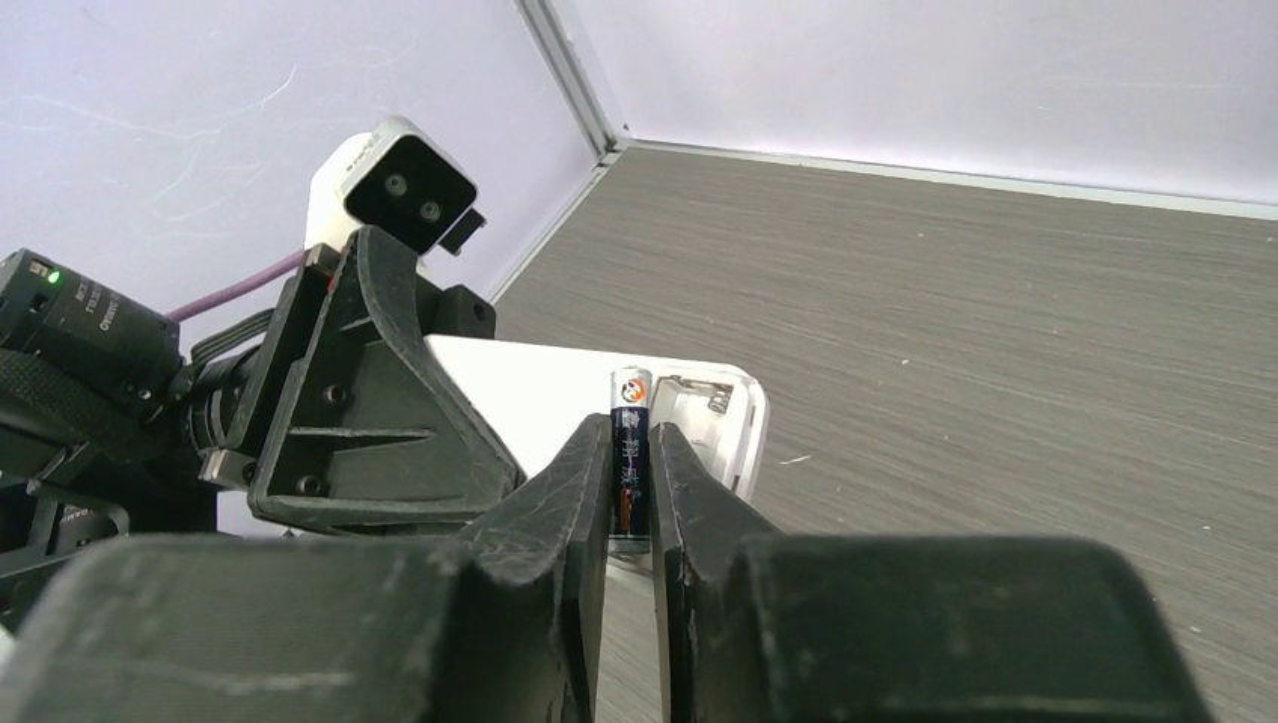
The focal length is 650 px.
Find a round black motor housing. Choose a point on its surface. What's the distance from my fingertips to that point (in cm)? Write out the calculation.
Where the fingertips would meet: at (629, 437), depth ≈ 14.9 cm
Round black motor housing: at (73, 323), depth ≈ 22.0 cm
Ahead = object depth − fingertip depth = 22.0 − 14.9 = 7.1 cm
Right of the fingertips ≈ -19.2 cm
Down from the fingertips ≈ -3.1 cm
Straight-line distance = √(ahead² + right² + down²) = √(7.1² + (-19.2)² + (-3.1)²) = 20.7 cm
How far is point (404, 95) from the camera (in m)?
0.72
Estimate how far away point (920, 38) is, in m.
0.58
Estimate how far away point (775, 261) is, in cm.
65.7
